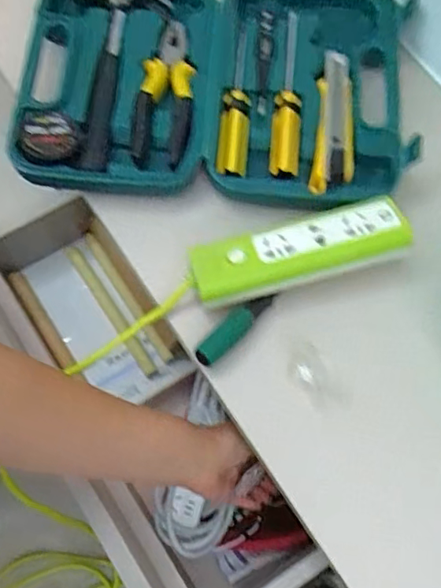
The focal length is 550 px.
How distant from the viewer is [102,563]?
0.68 meters

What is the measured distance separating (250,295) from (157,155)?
0.17 m

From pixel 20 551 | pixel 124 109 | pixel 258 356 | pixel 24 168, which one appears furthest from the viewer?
pixel 20 551

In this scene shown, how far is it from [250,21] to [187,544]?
0.54 metres

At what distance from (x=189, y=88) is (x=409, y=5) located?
0.763 ft

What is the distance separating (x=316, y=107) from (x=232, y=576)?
0.49 m

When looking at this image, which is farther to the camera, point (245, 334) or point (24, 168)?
point (24, 168)

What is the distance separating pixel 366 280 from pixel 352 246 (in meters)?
0.03

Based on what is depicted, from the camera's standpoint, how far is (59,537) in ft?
2.38

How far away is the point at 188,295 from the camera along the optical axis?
0.46 meters

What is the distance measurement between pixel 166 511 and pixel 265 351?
0.809ft

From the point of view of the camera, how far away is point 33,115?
1.705 feet

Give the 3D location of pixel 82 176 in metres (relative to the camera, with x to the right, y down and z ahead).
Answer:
(-0.121, -0.099, 0.499)

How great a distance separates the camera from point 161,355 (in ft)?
2.24

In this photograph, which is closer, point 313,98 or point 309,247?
point 309,247

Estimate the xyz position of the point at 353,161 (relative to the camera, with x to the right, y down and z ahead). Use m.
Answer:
(0.120, -0.116, 0.523)

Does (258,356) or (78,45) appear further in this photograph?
(78,45)

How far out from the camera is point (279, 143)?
0.57 m

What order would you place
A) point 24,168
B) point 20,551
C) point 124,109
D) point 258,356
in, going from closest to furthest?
point 258,356 < point 24,168 < point 124,109 < point 20,551

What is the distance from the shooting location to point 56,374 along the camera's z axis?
1.258 feet

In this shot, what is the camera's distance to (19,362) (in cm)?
35.5

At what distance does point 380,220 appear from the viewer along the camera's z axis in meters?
0.46

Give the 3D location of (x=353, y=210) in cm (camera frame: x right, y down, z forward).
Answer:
(11.0, -6.7, 47.0)
